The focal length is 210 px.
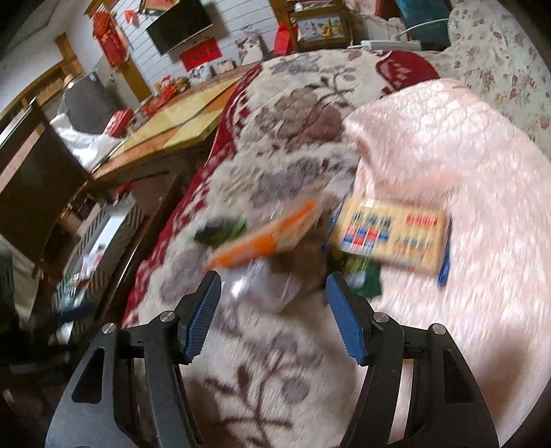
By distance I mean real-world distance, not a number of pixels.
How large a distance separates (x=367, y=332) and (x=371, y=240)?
0.370 ft

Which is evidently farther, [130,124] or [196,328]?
[130,124]

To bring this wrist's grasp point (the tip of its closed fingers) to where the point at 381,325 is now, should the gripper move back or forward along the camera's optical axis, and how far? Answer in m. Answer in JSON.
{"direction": "back", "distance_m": 0.060}

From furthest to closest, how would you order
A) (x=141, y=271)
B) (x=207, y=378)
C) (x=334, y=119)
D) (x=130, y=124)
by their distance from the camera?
(x=130, y=124) > (x=334, y=119) > (x=141, y=271) > (x=207, y=378)

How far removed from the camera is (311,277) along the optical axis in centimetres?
19.2

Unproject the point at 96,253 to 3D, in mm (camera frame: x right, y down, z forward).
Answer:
(-339, 54, 303)

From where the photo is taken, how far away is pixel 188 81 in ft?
5.811

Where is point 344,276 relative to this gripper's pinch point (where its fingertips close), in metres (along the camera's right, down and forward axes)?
(0.064, 0.009, 0.051)

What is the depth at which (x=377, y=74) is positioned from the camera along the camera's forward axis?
289 mm

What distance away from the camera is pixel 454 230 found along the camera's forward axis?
0.132 metres

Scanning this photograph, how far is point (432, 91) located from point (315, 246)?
289mm

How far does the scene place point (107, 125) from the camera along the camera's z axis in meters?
1.218

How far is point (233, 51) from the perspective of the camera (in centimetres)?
142.6

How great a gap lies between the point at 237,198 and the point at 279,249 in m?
0.172

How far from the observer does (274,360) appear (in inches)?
6.48

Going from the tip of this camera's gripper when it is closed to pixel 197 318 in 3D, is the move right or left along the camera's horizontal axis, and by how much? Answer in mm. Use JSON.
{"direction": "left", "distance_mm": 32}

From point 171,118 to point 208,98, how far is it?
0.195m

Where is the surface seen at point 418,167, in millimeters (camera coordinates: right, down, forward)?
(144, -58, 168)

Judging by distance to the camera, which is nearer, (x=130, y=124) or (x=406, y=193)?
(x=406, y=193)

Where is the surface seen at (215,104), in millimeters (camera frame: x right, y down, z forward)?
(-208, -442, 663)

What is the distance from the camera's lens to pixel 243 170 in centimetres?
34.6

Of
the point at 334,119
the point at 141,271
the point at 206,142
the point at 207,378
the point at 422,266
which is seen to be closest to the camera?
the point at 422,266

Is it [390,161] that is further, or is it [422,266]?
[390,161]

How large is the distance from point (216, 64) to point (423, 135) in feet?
6.992

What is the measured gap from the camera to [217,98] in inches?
28.75

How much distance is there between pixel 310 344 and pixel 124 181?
42.47 inches

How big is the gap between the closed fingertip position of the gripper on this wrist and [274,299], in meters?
0.033
